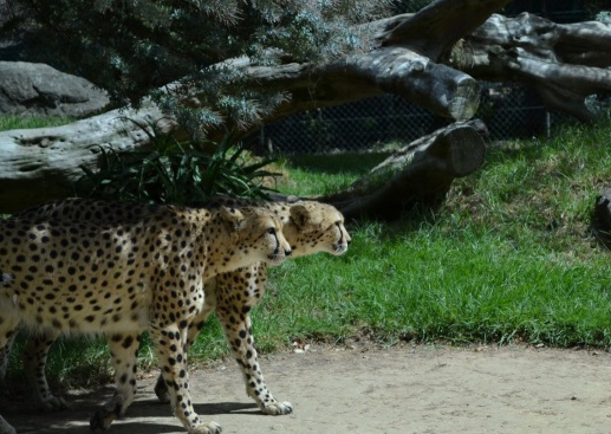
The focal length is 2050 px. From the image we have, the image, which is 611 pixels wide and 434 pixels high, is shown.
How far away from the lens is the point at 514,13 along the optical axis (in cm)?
2904

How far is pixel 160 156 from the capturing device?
13516 mm

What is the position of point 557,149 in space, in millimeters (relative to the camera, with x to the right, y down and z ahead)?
(2398, -642, 19543)

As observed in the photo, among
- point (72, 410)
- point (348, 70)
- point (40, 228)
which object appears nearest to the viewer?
point (40, 228)

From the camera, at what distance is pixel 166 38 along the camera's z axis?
10.9 m

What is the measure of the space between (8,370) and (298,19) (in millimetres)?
4297

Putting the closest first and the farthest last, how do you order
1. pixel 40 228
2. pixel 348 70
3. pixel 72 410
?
pixel 40 228
pixel 72 410
pixel 348 70

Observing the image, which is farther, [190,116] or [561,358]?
[561,358]

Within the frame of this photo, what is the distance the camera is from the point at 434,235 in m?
17.7

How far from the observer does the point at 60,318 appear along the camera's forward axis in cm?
1083

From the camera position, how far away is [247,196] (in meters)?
13.7

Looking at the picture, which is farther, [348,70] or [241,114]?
[348,70]

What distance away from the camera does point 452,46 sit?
62.0 feet

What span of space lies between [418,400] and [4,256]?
2.93m

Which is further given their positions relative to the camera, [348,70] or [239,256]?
[348,70]

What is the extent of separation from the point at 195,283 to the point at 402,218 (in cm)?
740

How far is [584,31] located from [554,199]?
10.7 ft

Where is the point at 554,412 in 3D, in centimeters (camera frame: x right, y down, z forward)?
(140, 109, 1148)

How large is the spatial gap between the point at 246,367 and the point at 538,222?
6.40 m

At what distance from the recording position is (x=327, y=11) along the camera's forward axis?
10624mm

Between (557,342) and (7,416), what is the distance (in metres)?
4.04

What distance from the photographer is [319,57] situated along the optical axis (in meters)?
11.0

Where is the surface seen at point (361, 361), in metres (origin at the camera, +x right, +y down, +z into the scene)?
(0.38, 0.99, 14.06)
